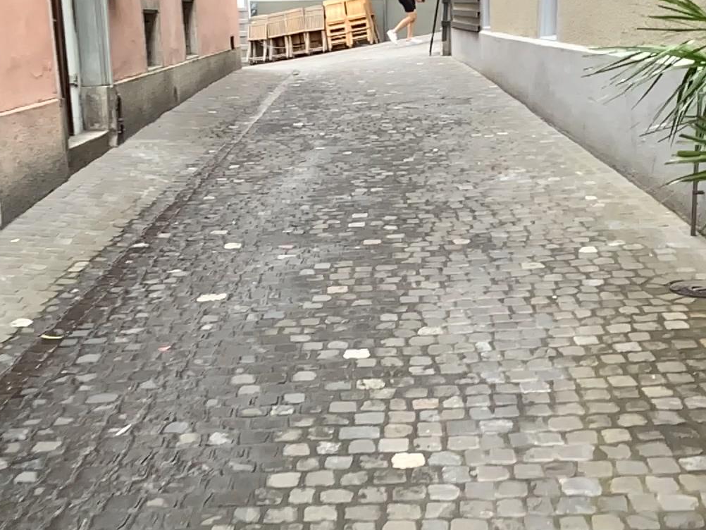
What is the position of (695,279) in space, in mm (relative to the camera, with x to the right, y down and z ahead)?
(1487, 61, 4851)

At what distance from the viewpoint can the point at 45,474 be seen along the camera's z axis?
329 cm

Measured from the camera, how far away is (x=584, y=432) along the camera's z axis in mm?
3361

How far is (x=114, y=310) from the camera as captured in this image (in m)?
4.86

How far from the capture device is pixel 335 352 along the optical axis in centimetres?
413

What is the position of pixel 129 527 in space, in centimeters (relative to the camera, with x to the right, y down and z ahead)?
(-58, 69, 296)

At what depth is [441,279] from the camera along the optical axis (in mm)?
4975

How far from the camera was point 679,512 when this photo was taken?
9.45 ft

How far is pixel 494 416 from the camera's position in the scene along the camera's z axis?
3.51 m

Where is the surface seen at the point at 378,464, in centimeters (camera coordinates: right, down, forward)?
(7, 57, 324)

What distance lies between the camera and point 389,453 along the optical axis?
3294 millimetres

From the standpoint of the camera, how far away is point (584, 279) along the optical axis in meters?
4.88
